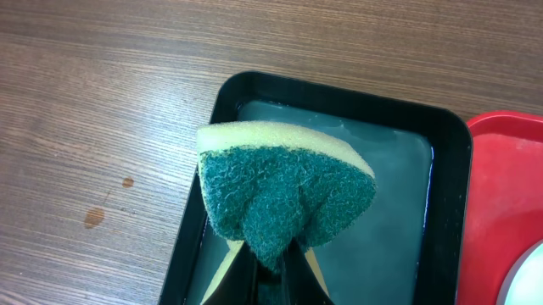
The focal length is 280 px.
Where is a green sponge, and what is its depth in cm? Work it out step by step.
Pixel: (287, 179)
Endpoints: (203, 201), (375, 187)
Apparent size = sqrt((375 - 203)^2 + (201 - 187)^2) = 173 px
Real size: about 4.7 cm
Depth = focal length * real size / apparent size = 280 * 4.7 / 173 = 7.6 cm
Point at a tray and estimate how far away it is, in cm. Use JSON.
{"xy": [417, 132], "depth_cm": 22.9}
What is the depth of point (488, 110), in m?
0.235
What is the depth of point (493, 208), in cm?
21.7
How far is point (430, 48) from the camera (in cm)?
25.0
